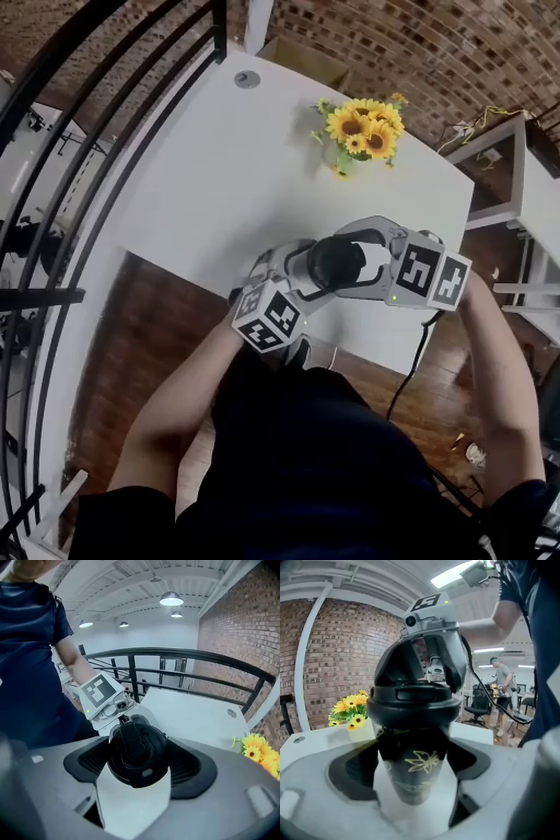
How far does the camera sit from the point at <364, 667>? 0.886 m.
distance from camera to the dark flower-printed travel cup at pixel <420, 763>? 0.090 m.
Which is farther from the spot the photo was taken from, the point at <368, 664> or the point at <337, 735>? The point at <368, 664>.
Am I right that the point at <348, 662> is closer to the camera than the point at <418, 757>, or not? No.
How far back from the lens is the point at <383, 641>? 1.013 m.
